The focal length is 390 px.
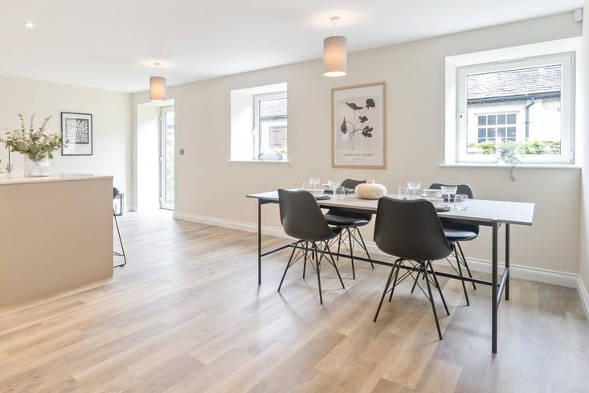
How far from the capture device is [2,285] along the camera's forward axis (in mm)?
2683

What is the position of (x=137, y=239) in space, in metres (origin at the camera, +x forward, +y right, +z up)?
(4.99, -2.11, -0.57)

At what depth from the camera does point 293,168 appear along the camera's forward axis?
16.9 feet

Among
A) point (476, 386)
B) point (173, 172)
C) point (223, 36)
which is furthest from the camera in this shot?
point (173, 172)

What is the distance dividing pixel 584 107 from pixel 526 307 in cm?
165

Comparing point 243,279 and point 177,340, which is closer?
point 177,340

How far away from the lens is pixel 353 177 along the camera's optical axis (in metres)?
4.69

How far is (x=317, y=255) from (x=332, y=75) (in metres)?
1.83

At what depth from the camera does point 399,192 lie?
3.34 metres

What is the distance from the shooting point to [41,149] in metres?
3.15

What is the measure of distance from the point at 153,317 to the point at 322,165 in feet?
9.45

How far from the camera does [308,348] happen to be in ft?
7.74

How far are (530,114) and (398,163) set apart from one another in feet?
4.13

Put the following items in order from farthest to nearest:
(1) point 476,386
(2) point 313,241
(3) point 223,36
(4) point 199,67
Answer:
(4) point 199,67 > (3) point 223,36 > (2) point 313,241 > (1) point 476,386

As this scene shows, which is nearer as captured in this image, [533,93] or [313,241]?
[313,241]

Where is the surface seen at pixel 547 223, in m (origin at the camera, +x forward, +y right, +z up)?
(3.73, 2.21, -0.23)

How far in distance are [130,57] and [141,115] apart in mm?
2746

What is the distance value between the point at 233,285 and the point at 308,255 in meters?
1.09

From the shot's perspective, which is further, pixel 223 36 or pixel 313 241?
pixel 223 36

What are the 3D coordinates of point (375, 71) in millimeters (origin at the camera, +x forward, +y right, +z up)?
(4397, 893, 1419)

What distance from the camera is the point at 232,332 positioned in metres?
2.51

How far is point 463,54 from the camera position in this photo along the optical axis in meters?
3.91

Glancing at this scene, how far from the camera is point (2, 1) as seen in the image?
2.70 meters
